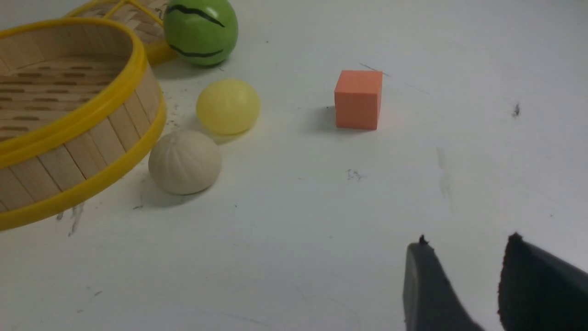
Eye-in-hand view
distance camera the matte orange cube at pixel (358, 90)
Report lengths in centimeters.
32.8
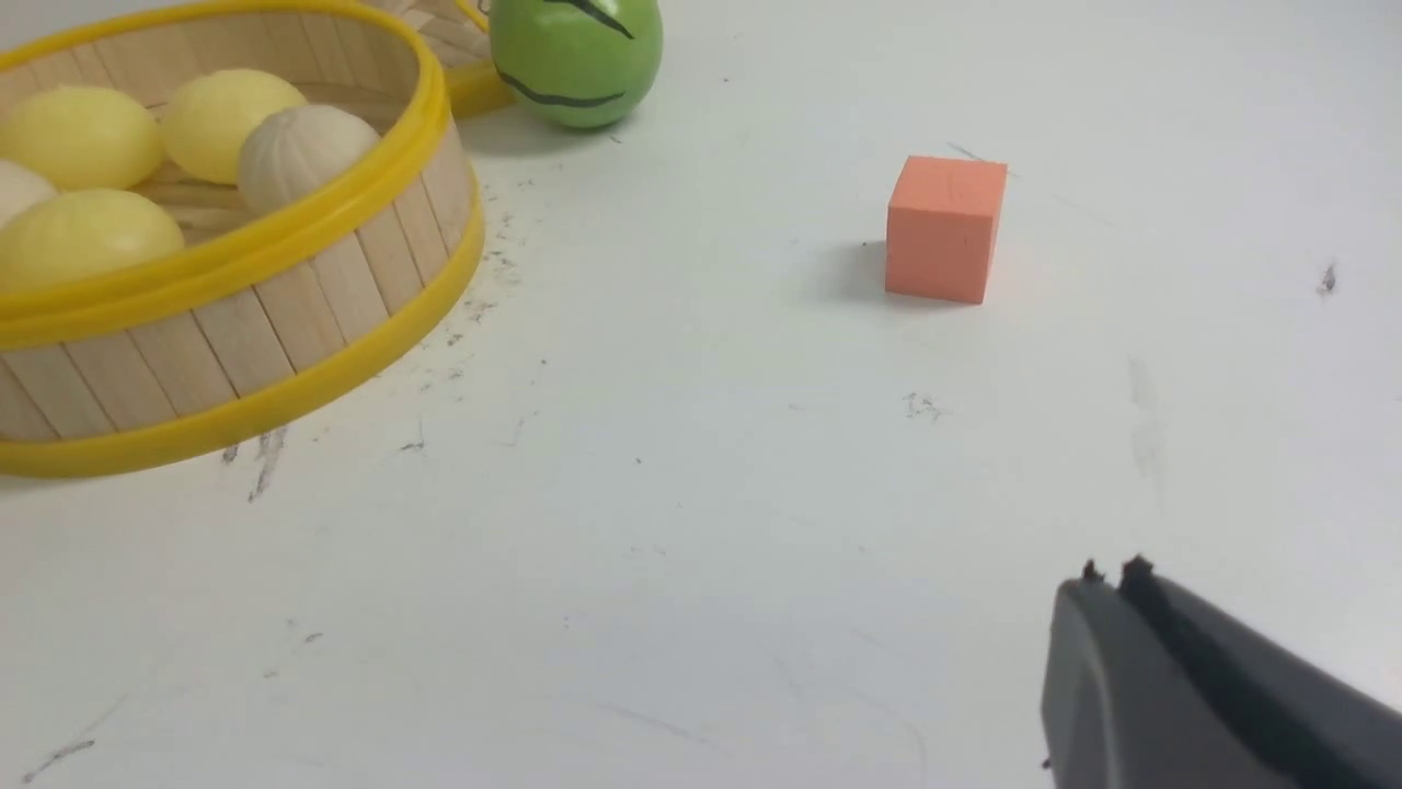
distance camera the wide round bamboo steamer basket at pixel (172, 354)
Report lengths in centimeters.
29.7
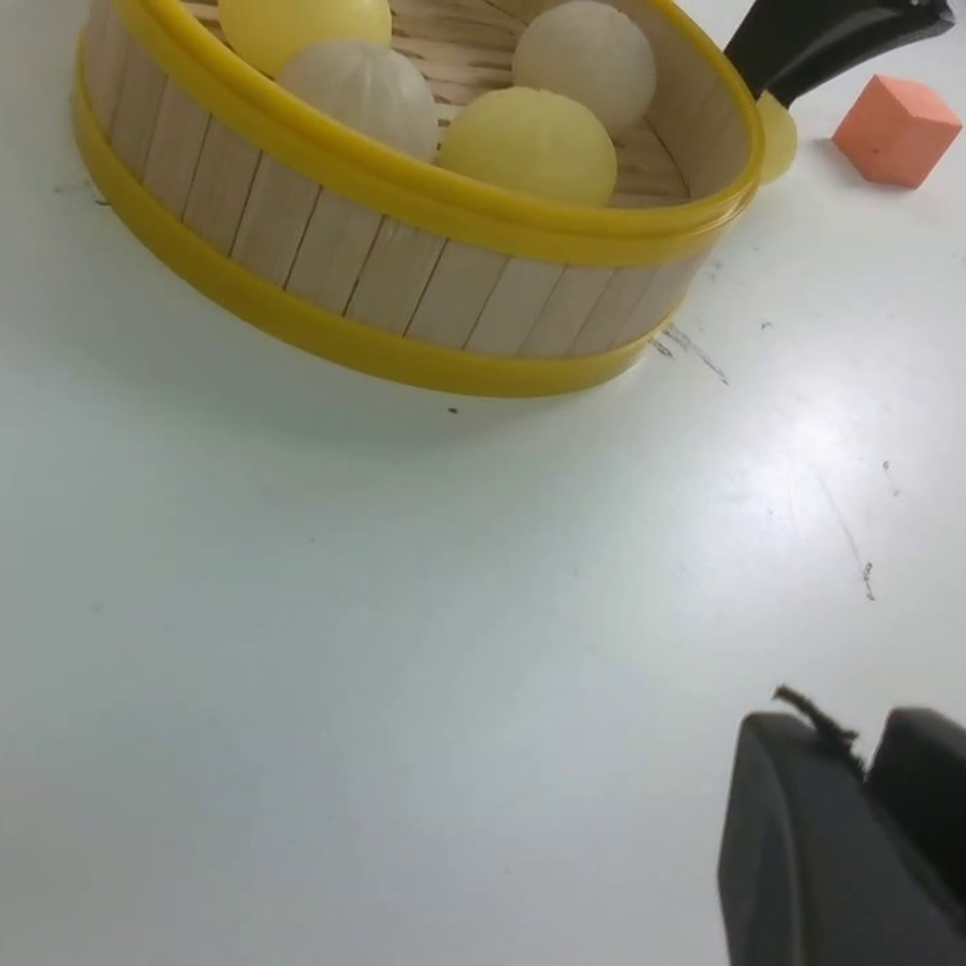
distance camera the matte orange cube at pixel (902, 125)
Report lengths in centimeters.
55.6
